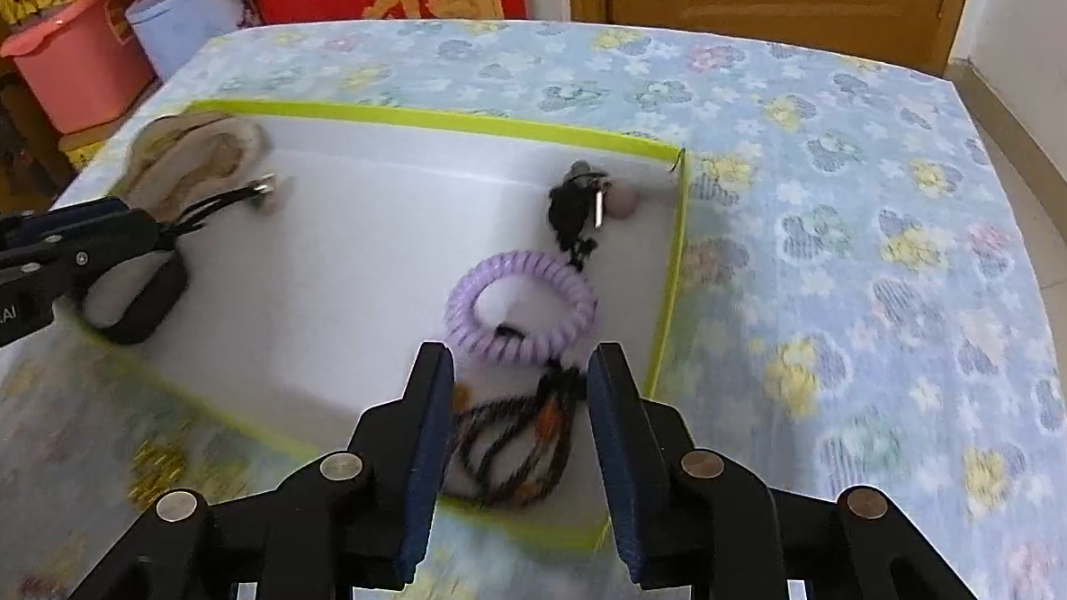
### To grasp the purple coil, what opening width is needed?
A: 25 cm B: 54 cm C: 5 cm D: 12 cm
C

